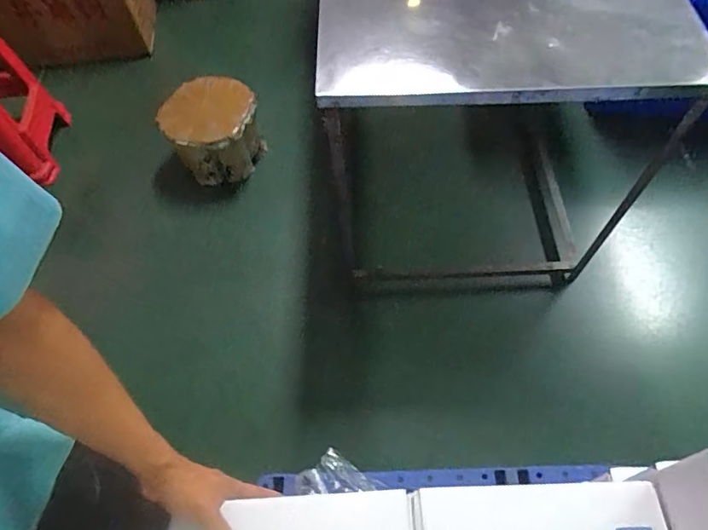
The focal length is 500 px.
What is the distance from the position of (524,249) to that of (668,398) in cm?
52.5

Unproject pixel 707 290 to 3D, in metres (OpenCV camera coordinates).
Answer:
(0.981, 0.072, 1.374)

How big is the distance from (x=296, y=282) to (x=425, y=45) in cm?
89.9

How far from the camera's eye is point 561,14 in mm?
958

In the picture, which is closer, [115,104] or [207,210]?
[207,210]

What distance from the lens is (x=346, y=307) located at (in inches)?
60.05

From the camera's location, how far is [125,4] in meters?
1.662

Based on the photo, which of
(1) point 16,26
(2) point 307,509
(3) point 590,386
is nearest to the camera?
(2) point 307,509

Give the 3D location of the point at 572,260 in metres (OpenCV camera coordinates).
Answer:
(0.604, -0.013, 1.366)

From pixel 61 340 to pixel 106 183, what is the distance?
153.1 cm

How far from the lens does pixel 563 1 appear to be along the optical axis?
38.28 inches

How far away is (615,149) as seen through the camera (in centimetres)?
151.4

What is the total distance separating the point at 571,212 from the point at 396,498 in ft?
4.949

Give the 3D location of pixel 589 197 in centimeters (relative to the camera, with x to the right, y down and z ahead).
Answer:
(80.6, -23.2, 169.2)

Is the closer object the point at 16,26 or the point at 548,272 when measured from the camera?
the point at 548,272

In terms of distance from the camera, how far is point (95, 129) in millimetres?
1803

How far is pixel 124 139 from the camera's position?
1.836 meters

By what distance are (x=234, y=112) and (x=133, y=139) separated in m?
0.620

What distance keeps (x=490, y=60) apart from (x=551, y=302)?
2.556 ft

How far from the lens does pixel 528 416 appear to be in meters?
1.342

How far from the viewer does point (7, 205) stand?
330 mm

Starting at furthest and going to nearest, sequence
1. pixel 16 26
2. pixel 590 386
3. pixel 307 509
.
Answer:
pixel 16 26 > pixel 590 386 > pixel 307 509

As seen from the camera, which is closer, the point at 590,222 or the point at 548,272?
the point at 548,272
